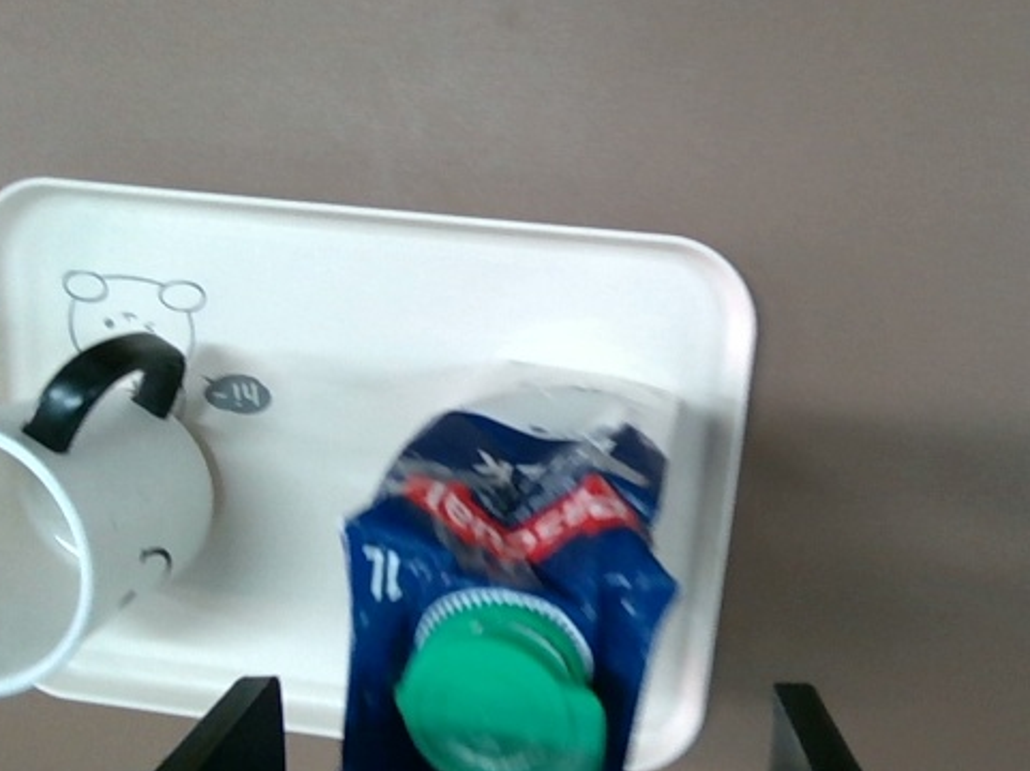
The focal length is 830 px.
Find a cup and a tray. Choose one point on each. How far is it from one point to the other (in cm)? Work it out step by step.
Cup: at (35, 532), depth ≈ 32.7 cm
Tray: at (335, 324), depth ≈ 32.8 cm
Gap across the image ≈ 14.5 cm
Depth gap = 32.8 − 32.7 = 0.1 cm
Straight-line distance = √(gap across the image² + depth gap²) = √(14.5² + 0.1²) = 14.5 cm
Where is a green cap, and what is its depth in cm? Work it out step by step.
Pixel: (502, 709)
Edge pixels: (395, 694), (594, 694)
Size in pixels = 594 − 395 = 199 px
Real size ≈ 3.4 cm
Depth = focal length × real size ÷ size in pixels = 830 × 3.4 ÷ 199 = 14.2 cm
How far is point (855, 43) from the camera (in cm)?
29.7
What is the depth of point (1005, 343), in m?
0.312
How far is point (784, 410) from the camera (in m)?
0.323
